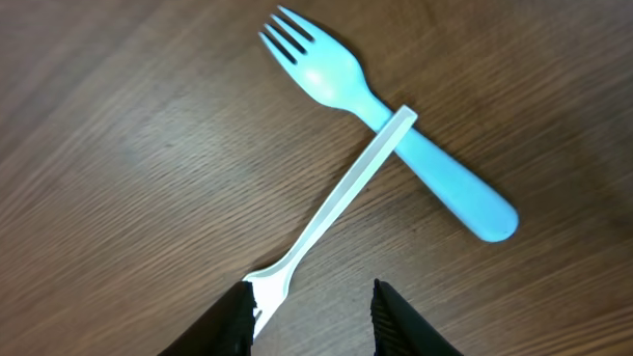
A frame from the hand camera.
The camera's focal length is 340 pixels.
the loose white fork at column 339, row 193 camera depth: 7 in
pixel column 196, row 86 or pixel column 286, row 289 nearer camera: Pixel column 196, row 86
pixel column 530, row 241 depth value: 7 in
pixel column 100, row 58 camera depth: 7 in
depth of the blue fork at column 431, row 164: 7 in
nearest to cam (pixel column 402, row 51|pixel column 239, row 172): Pixel column 402, row 51
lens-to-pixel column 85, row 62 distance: 7 in
